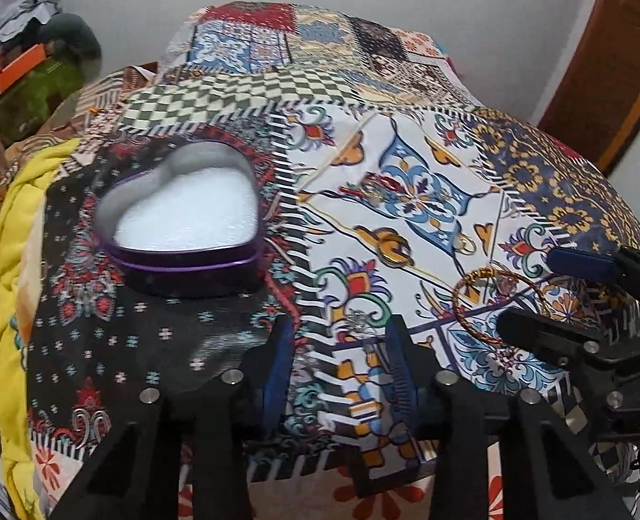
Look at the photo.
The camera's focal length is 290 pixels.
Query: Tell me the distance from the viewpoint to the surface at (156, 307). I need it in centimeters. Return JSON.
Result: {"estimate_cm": 12.8}
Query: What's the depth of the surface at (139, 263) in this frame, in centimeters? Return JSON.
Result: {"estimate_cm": 11.4}
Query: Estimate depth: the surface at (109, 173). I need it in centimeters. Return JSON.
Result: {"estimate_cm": 17.3}
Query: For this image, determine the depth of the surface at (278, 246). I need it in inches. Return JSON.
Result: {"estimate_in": 6.4}
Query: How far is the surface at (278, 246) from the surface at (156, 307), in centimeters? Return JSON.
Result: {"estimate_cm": 7.7}
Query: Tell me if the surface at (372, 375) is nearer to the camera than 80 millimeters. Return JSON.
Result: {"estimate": false}
